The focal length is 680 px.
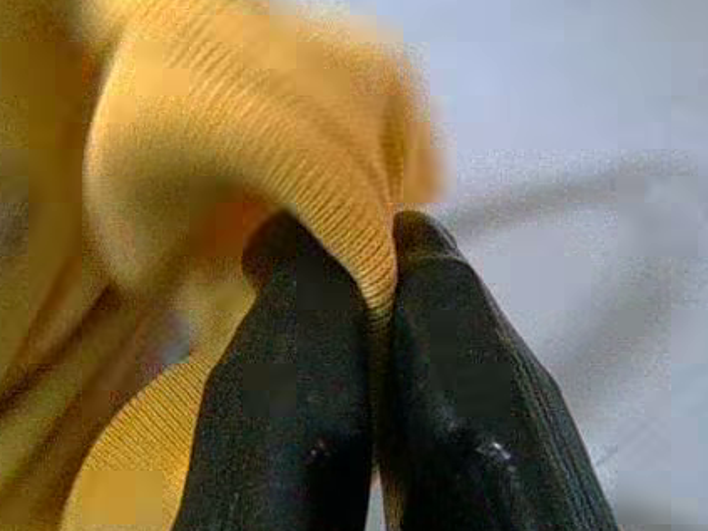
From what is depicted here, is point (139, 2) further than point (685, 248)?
No

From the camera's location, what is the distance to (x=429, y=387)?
0.06 metres

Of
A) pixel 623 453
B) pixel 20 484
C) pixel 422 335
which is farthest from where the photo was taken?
pixel 623 453

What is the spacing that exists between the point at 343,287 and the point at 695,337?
0.23 m

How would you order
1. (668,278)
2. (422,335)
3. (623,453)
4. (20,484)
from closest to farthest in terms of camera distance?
(422,335), (20,484), (623,453), (668,278)

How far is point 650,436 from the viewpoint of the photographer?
224 mm

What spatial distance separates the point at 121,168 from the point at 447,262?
0.04 m

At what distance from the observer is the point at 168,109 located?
2.81 inches

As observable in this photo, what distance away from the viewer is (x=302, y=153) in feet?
0.23

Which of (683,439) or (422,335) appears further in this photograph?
(683,439)

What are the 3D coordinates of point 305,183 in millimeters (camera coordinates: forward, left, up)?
(71, 5, 9)

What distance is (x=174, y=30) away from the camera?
0.240 feet

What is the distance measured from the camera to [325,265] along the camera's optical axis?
7.3 cm

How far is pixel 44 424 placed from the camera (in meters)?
0.11

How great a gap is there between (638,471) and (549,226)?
0.11m

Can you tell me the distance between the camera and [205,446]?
60mm

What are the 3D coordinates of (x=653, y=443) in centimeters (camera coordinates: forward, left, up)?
(22.3, -9.3, -5.5)

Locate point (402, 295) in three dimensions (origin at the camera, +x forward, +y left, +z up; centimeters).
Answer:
(7.2, -0.5, -0.3)

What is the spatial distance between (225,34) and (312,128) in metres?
0.01

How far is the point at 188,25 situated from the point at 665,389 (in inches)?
8.58

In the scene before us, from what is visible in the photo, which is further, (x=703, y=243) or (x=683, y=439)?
(x=703, y=243)

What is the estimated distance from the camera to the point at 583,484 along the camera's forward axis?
2.52 inches
